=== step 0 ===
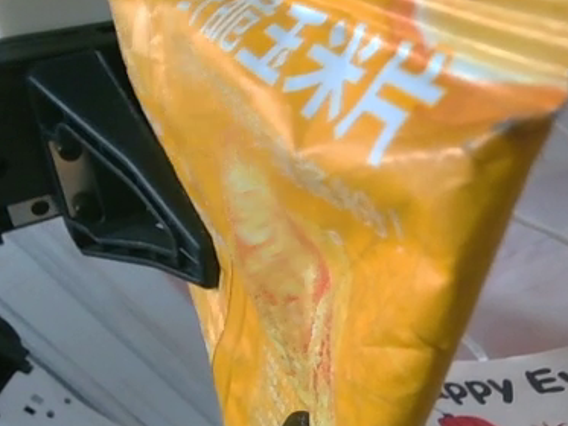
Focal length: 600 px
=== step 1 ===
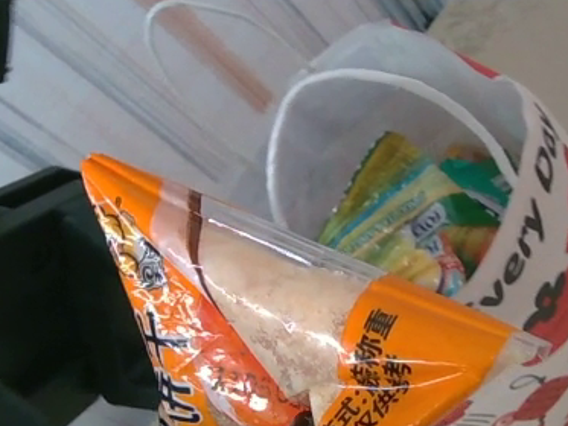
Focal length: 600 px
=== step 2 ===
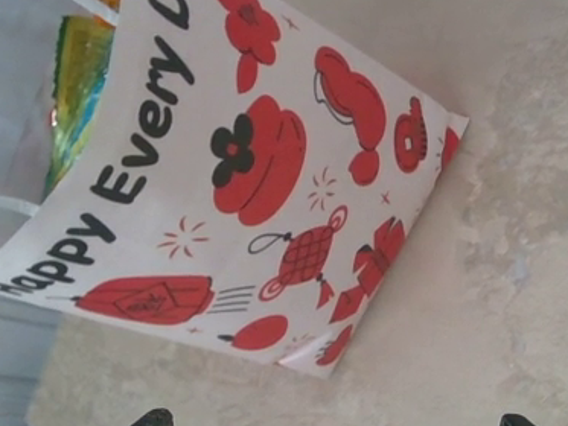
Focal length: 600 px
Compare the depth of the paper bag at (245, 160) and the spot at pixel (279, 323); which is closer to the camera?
paper bag at (245, 160)
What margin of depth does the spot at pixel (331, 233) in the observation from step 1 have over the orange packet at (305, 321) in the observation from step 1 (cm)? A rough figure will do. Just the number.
29
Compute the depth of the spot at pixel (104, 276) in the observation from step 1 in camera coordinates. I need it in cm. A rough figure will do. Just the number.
15
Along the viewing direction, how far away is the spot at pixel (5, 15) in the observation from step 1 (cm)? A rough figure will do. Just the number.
13
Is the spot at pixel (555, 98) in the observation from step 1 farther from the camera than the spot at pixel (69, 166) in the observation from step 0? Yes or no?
yes
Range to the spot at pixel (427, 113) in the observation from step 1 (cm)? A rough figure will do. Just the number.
41
